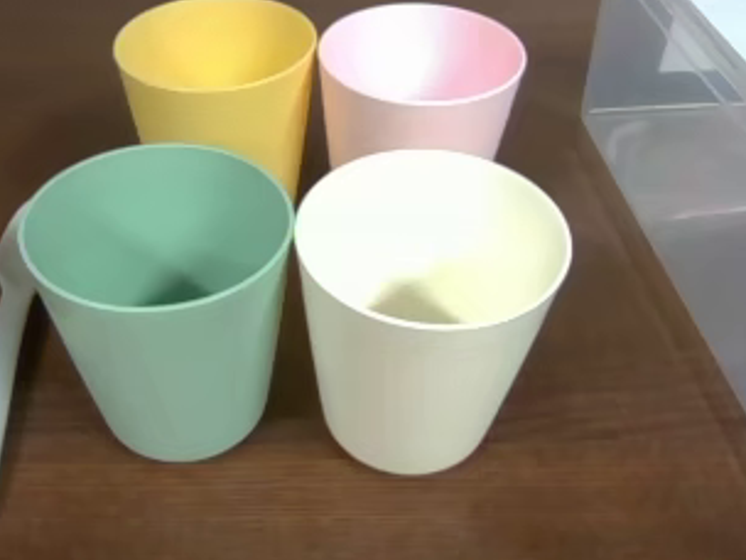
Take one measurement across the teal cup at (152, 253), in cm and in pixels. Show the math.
Actual size ≈ 9.7 cm
Edges: (125, 442), (168, 146)
Apparent size = √((168 − 125)² + (442 − 146)²) = 299 px
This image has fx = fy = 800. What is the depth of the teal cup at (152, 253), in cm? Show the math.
Distance from the camera = focal length × actual size ÷ apparent size = 800 × 9.7 ÷ 299 = 26.0 cm
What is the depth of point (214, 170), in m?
0.25
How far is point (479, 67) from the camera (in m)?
0.32
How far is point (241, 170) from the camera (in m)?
0.25
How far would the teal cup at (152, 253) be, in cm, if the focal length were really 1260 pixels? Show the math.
Distance from the camera = focal length × actual size ÷ apparent size = 1260 × 9.7 ÷ 299 = 40.9 cm
